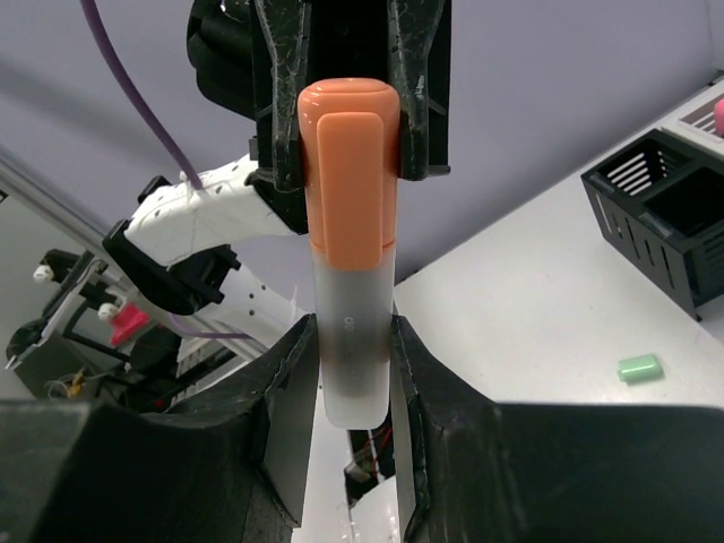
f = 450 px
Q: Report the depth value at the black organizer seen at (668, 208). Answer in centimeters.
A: 51.6
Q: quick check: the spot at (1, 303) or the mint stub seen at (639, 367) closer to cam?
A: mint stub seen at (639, 367)
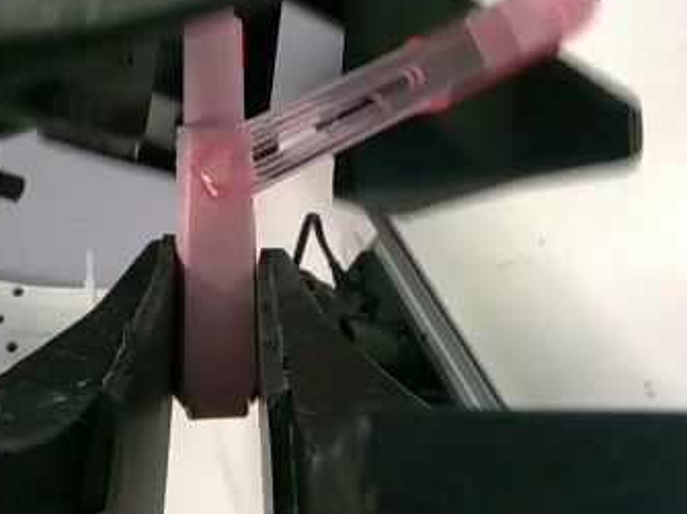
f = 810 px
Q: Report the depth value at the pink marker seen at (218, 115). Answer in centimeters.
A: 12.8
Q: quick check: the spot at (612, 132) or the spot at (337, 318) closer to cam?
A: spot at (612, 132)
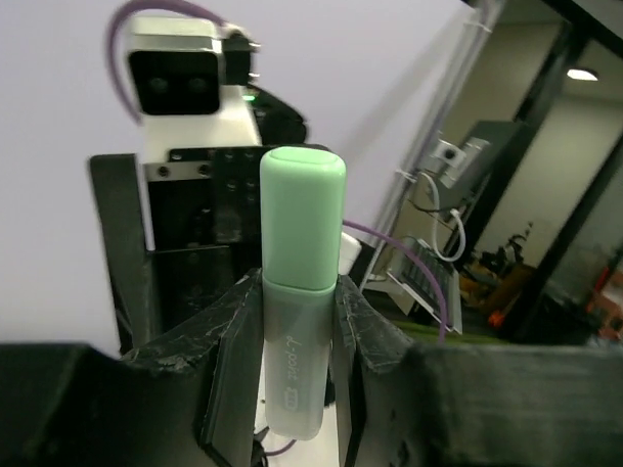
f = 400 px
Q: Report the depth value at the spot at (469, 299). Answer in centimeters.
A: 419.3
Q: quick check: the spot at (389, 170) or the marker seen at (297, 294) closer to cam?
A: marker seen at (297, 294)
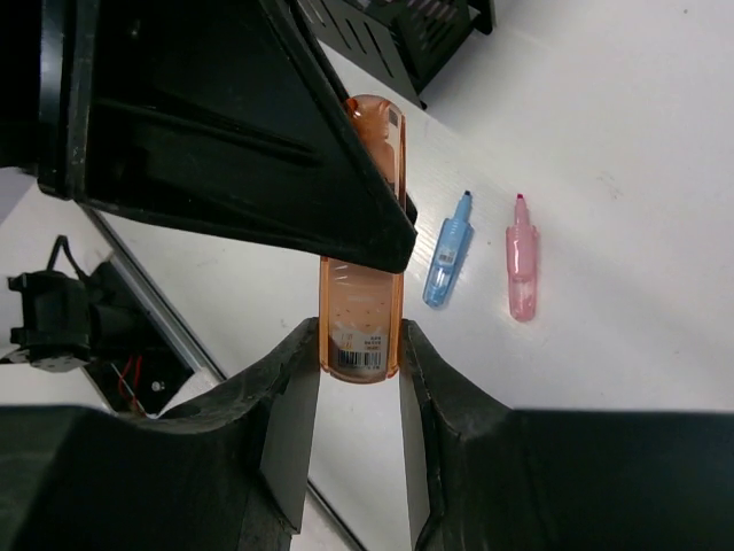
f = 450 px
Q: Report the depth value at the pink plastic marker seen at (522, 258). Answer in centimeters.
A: 39.4
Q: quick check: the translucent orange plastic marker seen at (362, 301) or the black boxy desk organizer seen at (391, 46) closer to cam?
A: translucent orange plastic marker
